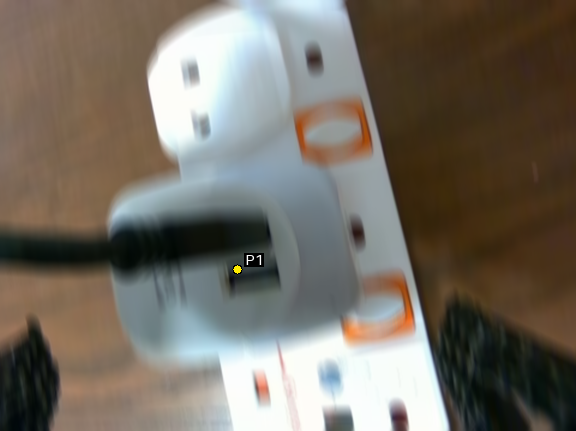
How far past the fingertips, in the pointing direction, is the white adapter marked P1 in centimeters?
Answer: 0.7 centimeters
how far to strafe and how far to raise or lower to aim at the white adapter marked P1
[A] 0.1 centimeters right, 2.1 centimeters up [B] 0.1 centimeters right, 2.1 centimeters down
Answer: [A]
